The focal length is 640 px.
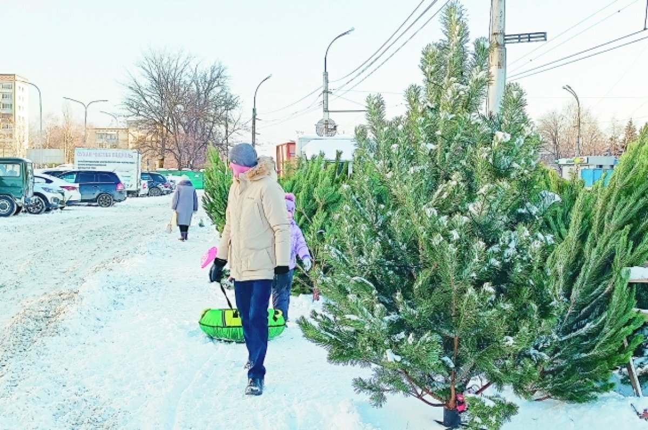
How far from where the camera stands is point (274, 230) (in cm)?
465

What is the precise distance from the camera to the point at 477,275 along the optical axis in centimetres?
313

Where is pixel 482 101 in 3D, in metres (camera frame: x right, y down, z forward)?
(0.86, -0.62, 3.47)

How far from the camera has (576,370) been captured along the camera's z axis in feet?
12.2

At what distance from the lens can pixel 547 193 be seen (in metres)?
3.41

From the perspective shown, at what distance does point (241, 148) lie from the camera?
4859 mm

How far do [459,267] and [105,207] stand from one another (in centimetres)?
2777

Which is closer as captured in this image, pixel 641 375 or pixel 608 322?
pixel 608 322

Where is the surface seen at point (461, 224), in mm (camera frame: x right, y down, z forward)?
(669, 47, 3105)

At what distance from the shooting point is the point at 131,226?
19.3m

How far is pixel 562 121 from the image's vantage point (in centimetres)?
7519

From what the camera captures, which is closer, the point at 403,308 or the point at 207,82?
the point at 403,308

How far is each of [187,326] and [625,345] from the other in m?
4.24

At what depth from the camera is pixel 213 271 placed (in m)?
5.05

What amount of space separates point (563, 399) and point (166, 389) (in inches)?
109

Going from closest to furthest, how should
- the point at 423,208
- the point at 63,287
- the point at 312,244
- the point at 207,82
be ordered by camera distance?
the point at 423,208 → the point at 312,244 → the point at 63,287 → the point at 207,82

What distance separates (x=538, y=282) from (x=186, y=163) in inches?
2354

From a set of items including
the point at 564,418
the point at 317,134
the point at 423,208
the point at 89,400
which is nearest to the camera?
the point at 423,208

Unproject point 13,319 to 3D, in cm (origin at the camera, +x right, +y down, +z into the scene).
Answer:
(-347, 117, 717)

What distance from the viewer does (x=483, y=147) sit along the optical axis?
3.16 meters

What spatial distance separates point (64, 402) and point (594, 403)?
3.56m

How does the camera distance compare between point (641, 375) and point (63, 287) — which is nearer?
point (641, 375)

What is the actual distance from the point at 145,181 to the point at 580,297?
127ft
